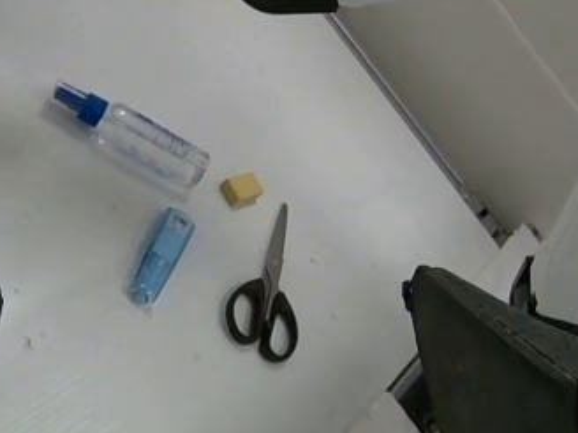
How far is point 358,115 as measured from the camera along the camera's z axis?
2.558 ft

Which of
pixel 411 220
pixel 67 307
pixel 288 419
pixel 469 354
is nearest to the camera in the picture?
pixel 469 354

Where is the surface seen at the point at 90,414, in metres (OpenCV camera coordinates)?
(-0.120, 0.120, 0.409)

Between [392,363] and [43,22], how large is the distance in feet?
1.35

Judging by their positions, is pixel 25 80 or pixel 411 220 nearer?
pixel 25 80

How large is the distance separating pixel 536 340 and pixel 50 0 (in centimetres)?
55.2

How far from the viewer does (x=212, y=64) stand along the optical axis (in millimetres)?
658

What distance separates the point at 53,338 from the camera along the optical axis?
41.7cm

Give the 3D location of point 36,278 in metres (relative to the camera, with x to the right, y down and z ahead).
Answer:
(-0.162, 0.040, 0.429)

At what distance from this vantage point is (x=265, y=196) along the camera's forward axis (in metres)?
0.61

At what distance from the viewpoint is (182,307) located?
49.3cm

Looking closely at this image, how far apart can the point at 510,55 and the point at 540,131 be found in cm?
9.6

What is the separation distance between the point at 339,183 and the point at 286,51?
0.552 ft

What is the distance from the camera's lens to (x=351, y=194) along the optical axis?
0.69 meters

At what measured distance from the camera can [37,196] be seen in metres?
0.46

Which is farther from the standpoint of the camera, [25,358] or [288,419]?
[288,419]

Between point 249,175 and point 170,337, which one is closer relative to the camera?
point 170,337

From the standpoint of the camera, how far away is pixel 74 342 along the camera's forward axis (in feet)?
1.40

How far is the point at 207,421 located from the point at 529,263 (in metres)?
0.28

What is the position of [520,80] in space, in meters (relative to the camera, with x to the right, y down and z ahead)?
(0.268, -0.159, 0.823)

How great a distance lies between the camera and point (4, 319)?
403 millimetres

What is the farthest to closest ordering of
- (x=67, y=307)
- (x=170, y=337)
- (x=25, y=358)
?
(x=170, y=337) > (x=67, y=307) > (x=25, y=358)

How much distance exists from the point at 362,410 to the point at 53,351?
25.8 cm
